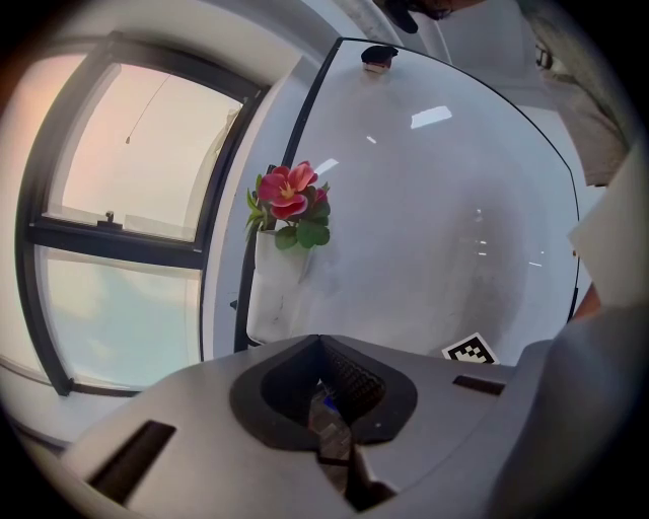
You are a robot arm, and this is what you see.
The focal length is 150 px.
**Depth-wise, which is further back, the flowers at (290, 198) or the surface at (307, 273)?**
surface at (307, 273)

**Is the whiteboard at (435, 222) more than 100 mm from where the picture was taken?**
Yes

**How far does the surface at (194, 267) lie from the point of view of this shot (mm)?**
535

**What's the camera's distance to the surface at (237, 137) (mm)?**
512

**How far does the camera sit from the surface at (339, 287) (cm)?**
24.0

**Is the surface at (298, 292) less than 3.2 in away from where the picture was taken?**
No

